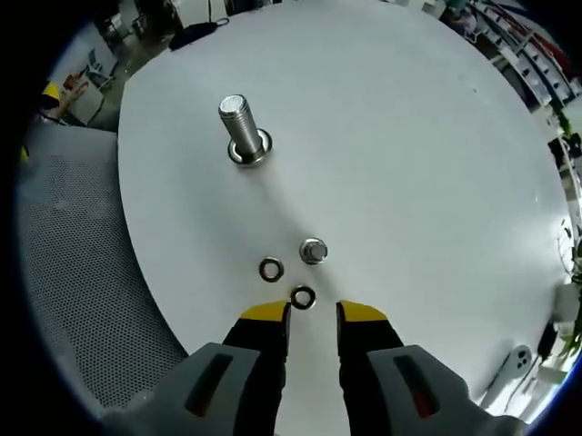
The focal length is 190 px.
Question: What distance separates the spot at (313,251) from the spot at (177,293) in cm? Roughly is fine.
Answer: 13 cm.

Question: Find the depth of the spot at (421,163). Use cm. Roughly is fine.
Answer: 16 cm.

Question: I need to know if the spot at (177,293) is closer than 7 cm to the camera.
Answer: No.

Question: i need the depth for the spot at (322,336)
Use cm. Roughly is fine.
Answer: 13 cm.

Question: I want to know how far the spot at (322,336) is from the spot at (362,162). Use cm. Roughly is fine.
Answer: 15 cm.

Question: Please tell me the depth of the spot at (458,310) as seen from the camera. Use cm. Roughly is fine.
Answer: 14 cm.

